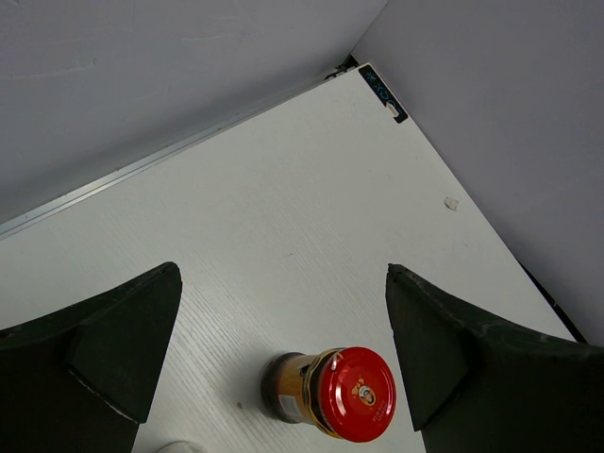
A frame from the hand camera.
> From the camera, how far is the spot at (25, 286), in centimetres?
Approximately 31.4 cm
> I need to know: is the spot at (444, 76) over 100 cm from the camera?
No
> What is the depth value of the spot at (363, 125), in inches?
Approximately 22.1 in
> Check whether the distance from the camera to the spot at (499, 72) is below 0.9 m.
Yes
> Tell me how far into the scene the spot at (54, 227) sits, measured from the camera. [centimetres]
Approximately 33.8 cm
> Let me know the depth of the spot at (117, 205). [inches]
Approximately 14.5 in
